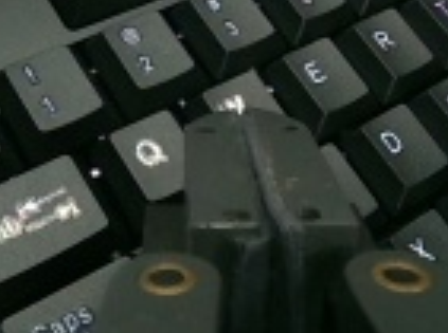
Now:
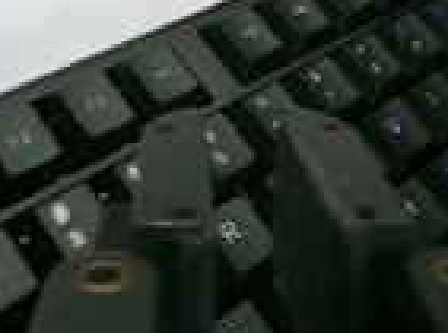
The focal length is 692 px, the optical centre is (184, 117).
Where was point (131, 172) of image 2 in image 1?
out of view
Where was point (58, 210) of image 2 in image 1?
[211, 1]
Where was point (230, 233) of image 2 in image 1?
[384, 41]
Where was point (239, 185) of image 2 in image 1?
[390, 3]
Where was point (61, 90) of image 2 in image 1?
out of view
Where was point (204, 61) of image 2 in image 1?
out of view
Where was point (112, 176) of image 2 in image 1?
out of view
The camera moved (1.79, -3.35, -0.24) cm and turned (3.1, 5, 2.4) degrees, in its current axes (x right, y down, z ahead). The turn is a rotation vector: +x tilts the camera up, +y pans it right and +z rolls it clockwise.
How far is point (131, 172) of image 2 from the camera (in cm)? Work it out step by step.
In image 1: out of view, so can't triangulate
Depth ~ 14.6 cm
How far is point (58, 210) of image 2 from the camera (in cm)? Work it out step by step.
In image 1: (211, 1)
Lens distortion: small
Corrected for the turn = (211, 1) rotated by (-3.1, -5, -2.4) degrees = (147, 39)
Parallax in y = 39 - 210 = -171 px
Pixels from centre = 39 - 117 = -78 px
Depth = (focal length * move down - pixels from centre * move ahead) / parallax = (692 * (-3.35) - (-78) * (-0.24)) / (-171) = (-2318.2 - 18.72) / (-171) = -2336.92 / (-171) = 13.7 cm
